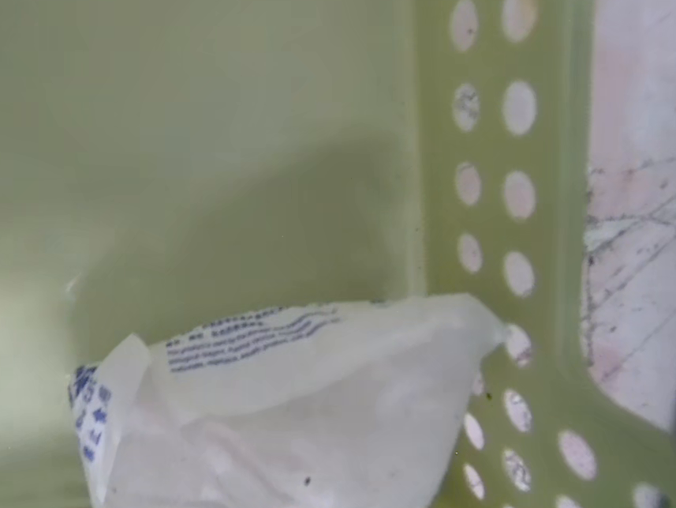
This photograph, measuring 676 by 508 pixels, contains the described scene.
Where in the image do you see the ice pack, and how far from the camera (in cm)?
[278,457], 11.5 cm

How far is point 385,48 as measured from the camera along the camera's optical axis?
0.138 meters

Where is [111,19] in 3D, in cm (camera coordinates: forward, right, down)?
(11.5, -5.1, -5.0)

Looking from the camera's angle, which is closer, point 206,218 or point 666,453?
point 666,453

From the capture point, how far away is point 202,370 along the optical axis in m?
0.115

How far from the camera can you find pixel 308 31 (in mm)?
131

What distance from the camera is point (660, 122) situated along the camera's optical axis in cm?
16.7

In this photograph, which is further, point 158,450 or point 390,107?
point 390,107

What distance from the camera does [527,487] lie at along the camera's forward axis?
0.430 ft

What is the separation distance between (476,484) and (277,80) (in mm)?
109

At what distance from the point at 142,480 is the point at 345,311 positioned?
59 millimetres

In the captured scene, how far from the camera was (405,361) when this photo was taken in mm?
119

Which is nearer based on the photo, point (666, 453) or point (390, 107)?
point (666, 453)

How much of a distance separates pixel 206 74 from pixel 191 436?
78mm

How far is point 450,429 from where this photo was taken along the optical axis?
12.8 centimetres

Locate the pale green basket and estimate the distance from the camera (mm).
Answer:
(490, 193), 125 mm

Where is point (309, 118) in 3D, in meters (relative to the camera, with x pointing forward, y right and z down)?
(0.136, -0.008, -0.030)

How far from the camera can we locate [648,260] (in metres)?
0.177

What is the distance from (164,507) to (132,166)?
77mm
